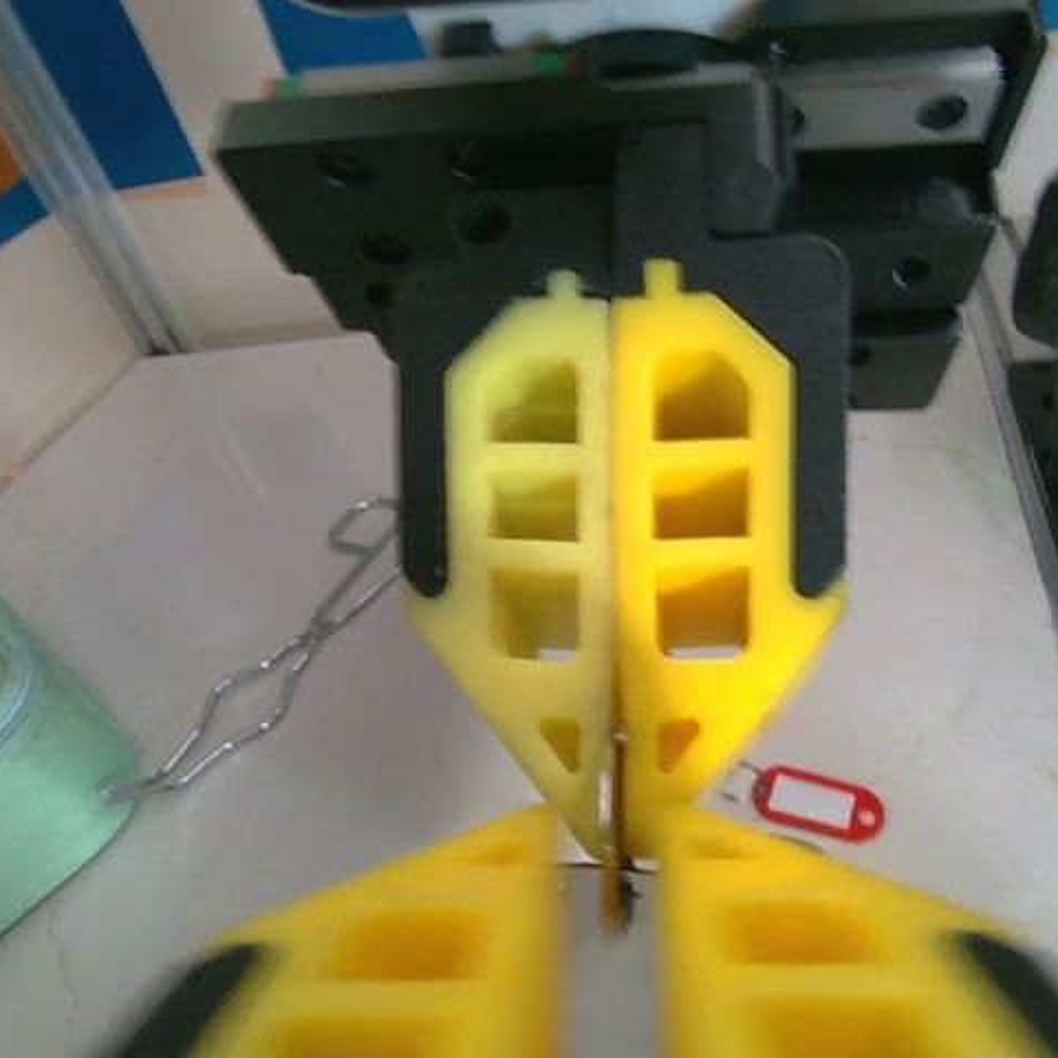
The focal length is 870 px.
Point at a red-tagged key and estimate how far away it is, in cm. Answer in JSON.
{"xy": [801, 799], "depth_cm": 32.9}
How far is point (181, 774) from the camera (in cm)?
40.4
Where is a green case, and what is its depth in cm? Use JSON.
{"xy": [3, 748], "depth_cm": 33.1}
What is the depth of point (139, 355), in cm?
84.3
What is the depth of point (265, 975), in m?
0.062
